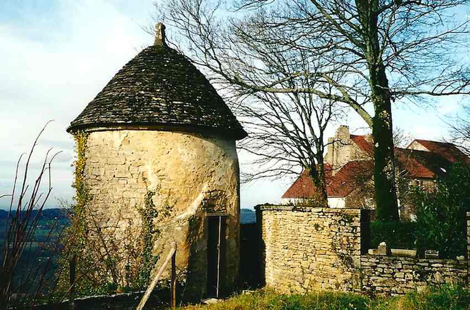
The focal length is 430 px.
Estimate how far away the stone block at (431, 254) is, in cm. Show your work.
Endpoints: (424, 254), (439, 254)
Actual size ~ 33.8 cm
Size in pixels = 439 - 424 = 15 px
Distance = focal length * actual size / size in pixels = 430 * 33.8 / 15 = 968.9 cm
